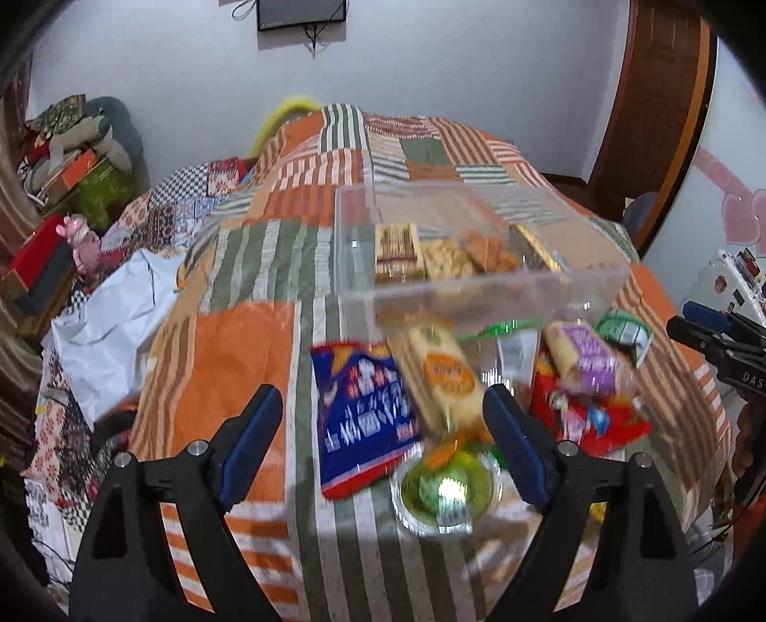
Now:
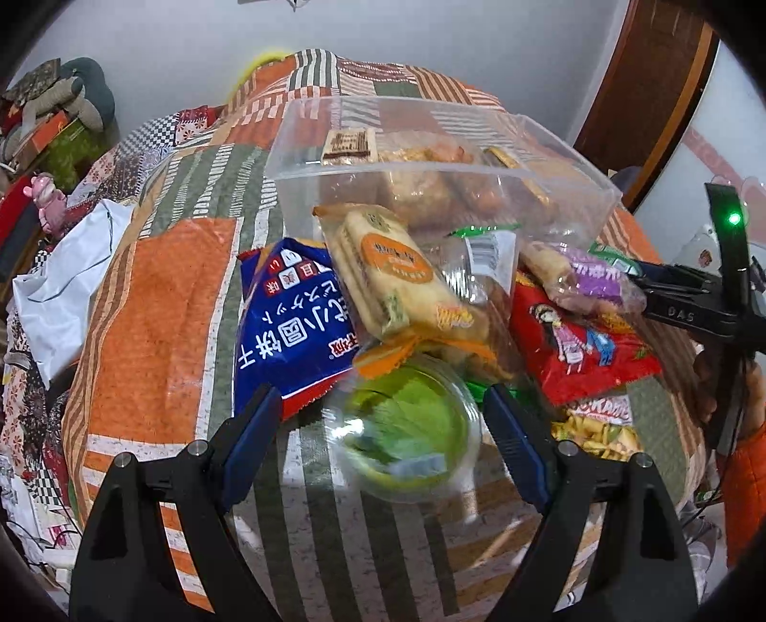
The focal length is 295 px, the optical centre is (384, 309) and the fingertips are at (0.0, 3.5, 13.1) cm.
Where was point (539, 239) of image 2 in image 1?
[559, 317]
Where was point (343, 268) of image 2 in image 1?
[407, 376]
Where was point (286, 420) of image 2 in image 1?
[363, 485]
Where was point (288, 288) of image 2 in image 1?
[364, 390]
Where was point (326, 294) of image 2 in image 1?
[394, 395]
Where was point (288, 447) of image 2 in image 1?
[362, 502]
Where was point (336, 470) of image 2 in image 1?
[399, 518]
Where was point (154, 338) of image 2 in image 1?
[232, 413]
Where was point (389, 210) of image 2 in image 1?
[437, 315]
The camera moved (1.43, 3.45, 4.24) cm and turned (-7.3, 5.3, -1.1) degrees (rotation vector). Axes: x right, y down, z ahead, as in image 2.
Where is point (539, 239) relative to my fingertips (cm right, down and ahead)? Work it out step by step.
In image 1: (559, 317)
Lens distortion: too large to triangulate
Estimated depth ≈ 20.5 cm
Right of the camera ≈ 12.3 cm
Down from the camera ≈ -5.5 cm
Offset = (right, down, depth) - fingertips = (12.3, -5.5, 20.5) - (0.0, 3.5, 13.1) = (12.3, -9.0, 7.4) cm
If I closed now, would that point be between the fingertips? no
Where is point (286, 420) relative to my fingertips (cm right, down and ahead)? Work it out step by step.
In image 1: (363, 485)
Lens distortion: too large to triangulate
Estimated depth ≈ 12.6 cm
Right of the camera ≈ -4.6 cm
Down from the camera ≈ 5.2 cm
Offset = (right, down, depth) - fingertips = (-4.6, 5.2, 12.6) - (0.0, 3.5, 13.1) = (-4.6, 1.7, -0.5) cm
If I closed now, would that point be between the fingertips? maybe
